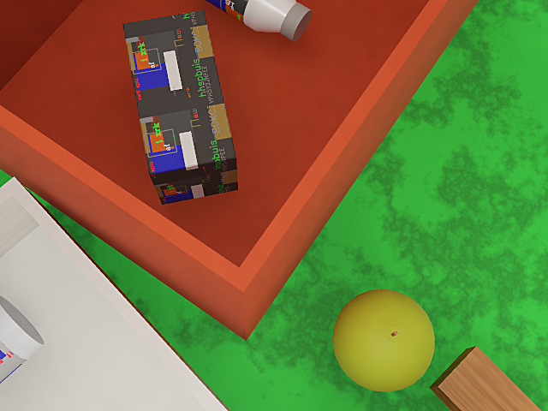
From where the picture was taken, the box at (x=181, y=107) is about 47.3 cm away.
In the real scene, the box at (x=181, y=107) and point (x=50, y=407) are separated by 24.0 cm, point to point.
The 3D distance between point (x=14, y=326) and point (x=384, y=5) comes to 41.2 cm.
